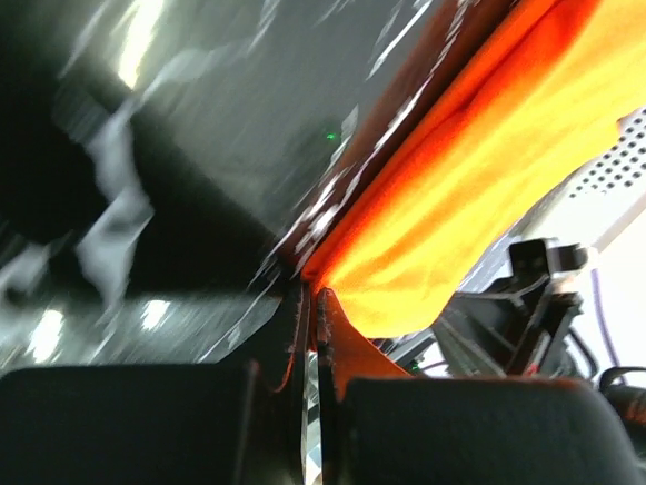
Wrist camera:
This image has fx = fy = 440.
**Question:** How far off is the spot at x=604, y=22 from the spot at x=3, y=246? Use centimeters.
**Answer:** 18.4 cm

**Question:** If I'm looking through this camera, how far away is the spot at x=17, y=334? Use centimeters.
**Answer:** 7.5 cm

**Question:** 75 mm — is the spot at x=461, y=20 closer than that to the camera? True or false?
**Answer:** False

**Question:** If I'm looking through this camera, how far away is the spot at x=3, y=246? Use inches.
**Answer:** 2.4 in

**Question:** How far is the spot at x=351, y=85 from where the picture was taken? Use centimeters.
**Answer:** 9.5 cm

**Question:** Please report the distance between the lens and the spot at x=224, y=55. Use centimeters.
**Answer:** 6.7 cm

